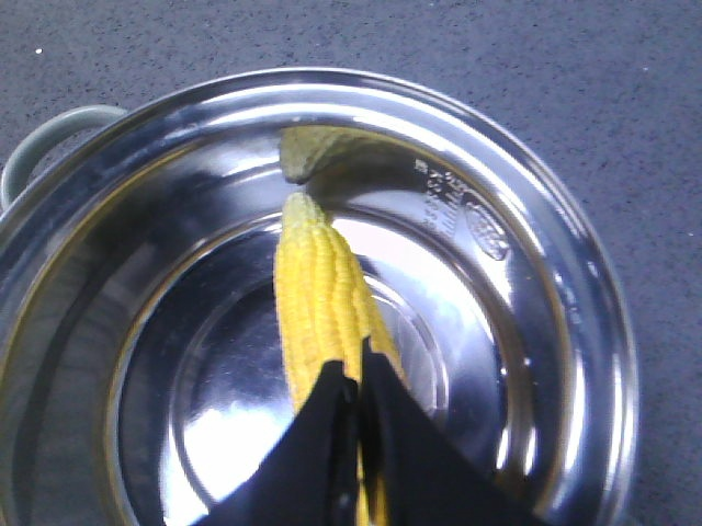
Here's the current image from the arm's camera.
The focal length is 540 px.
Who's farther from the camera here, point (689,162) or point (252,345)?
Point (689,162).
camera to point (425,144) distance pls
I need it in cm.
Approximately 21.4 cm.
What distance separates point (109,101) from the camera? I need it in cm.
Approximately 41.0 cm.
